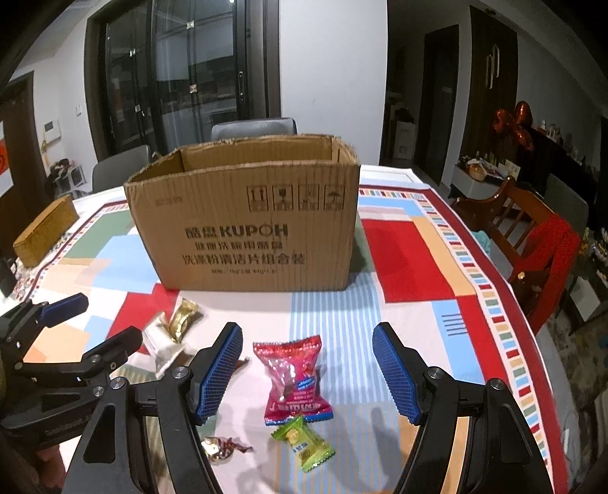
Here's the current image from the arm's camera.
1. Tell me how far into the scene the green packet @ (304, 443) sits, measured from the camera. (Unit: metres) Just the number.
0.141
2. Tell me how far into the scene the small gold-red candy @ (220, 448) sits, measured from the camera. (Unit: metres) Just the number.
0.133
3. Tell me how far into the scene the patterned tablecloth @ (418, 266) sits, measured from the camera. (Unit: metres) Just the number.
0.306
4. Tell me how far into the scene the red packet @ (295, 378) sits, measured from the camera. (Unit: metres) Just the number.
0.167
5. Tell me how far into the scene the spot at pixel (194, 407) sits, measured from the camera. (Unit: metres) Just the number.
0.062
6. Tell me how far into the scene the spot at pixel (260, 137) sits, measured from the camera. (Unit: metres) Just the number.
0.286
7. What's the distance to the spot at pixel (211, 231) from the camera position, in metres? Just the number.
0.211
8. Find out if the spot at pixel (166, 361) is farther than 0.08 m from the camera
yes
